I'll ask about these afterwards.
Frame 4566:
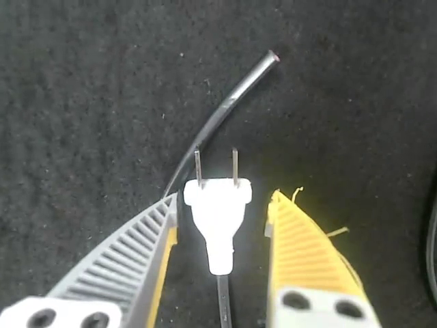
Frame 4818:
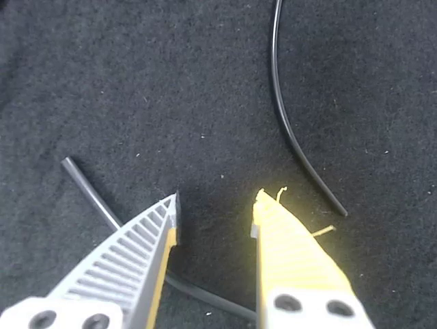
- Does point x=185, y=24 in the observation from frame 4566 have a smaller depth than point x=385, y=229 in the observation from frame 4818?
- Yes.
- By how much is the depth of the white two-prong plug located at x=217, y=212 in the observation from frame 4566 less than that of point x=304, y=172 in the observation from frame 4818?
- 29 millimetres.
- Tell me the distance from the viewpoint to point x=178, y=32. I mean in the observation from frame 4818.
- 134 millimetres.
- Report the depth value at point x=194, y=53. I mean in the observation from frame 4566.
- 105 millimetres.
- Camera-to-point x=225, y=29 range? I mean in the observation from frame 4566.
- 100 millimetres.
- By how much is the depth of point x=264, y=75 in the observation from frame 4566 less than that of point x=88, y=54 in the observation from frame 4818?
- 24 millimetres.
